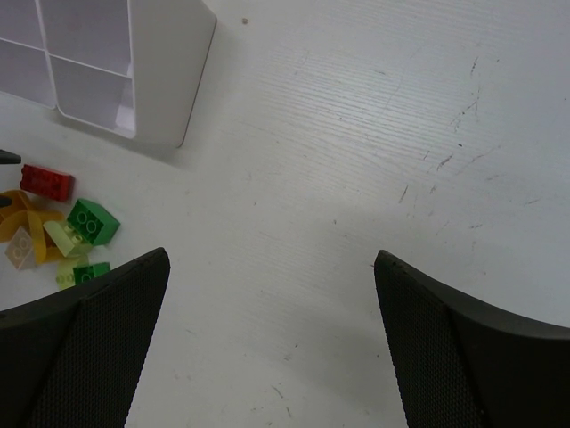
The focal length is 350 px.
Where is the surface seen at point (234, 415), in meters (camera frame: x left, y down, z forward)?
(0.054, 0.209, 0.368)

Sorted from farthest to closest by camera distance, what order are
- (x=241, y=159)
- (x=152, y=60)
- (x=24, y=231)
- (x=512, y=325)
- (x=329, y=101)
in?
(x=24, y=231)
(x=241, y=159)
(x=329, y=101)
(x=152, y=60)
(x=512, y=325)

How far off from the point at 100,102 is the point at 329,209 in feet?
0.87

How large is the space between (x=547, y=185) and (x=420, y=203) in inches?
3.79

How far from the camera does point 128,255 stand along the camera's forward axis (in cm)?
39.8

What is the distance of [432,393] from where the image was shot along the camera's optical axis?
0.300 ft

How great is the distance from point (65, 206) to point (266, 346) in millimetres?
297

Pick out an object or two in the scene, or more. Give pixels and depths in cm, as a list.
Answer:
- bins [116,62]: 36.3 cm

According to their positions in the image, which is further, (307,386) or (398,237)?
(307,386)

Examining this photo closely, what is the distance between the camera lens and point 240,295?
1.179ft

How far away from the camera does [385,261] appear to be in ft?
0.44

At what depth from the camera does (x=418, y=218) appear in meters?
0.30

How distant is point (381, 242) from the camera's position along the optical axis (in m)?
0.32

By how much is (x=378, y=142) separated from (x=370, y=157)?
0.01m

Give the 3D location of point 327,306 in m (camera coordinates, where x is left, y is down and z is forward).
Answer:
(-0.040, 0.083, 0.333)

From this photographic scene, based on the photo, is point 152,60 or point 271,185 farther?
point 271,185

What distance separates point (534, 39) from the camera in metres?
0.27

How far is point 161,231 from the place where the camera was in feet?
1.26
